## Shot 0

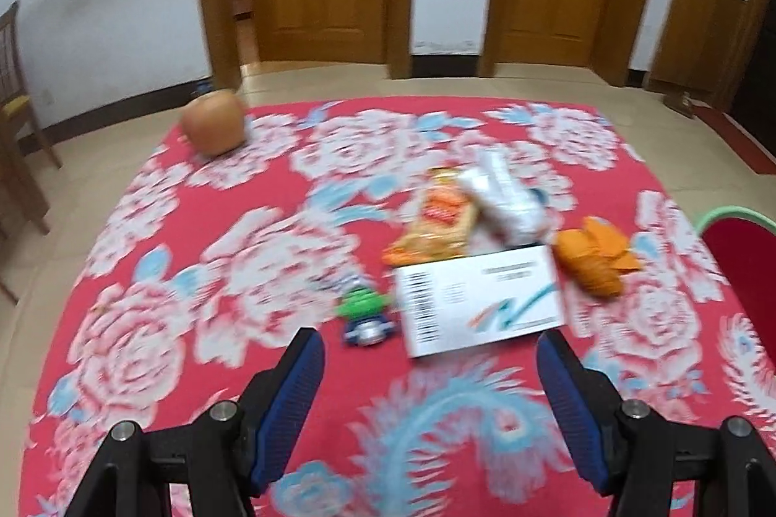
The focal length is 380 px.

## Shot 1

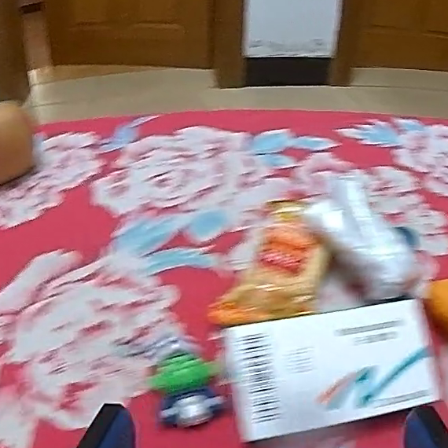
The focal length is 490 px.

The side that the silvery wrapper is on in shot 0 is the right.
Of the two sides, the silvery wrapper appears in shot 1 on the right.
